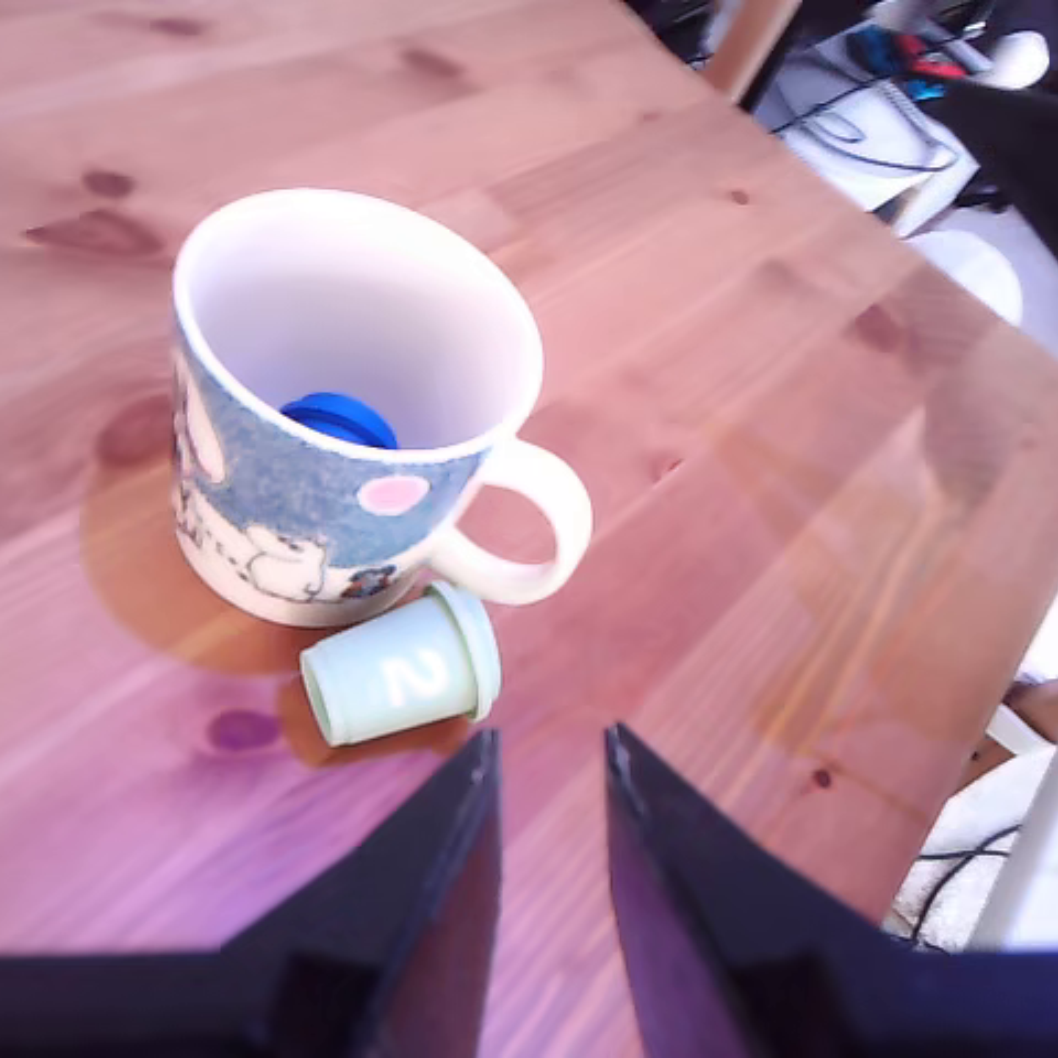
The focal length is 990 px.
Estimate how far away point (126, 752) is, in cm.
22.9
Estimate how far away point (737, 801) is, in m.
0.28
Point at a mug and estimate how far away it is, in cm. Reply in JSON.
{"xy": [309, 292], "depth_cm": 25.8}
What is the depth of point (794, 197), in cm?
49.4
